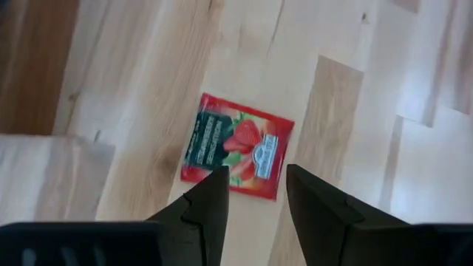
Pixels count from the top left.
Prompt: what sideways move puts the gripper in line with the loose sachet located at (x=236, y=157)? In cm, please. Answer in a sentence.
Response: For the fingers to line up with the loose sachet located at (x=236, y=157), the hand should shift 1.1cm to the left.

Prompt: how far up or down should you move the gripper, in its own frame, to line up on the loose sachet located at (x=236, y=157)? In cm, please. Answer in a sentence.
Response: The up/down offset of the loose sachet located at (x=236, y=157) from the tool axis, in the tool frame, is 2.1cm down.

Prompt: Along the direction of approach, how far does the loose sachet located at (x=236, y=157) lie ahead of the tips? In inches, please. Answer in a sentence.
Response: The forward offset of the loose sachet located at (x=236, y=157) from the gripper's fingertips along the gripper's pointing direction is 2.6in.

